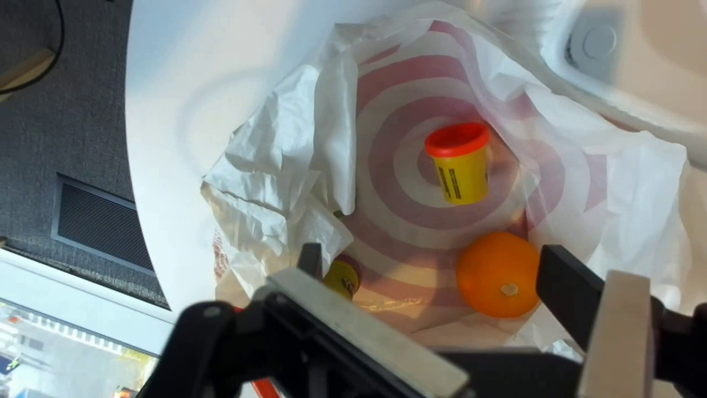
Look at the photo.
farther target (the point at x=75, y=261, the point at x=391, y=271) - The point at x=75, y=261
less depth (the point at x=16, y=349 vs the point at x=114, y=222) - The point at x=114, y=222
the point at x=67, y=343 observed depth - 1.44 m
camera range to the point at x=186, y=203 - 0.40 m
distance between the point at x=402, y=167 and the point at x=186, y=203 - 0.21 m
the point at x=402, y=167 depth from viewpoint - 0.37 m
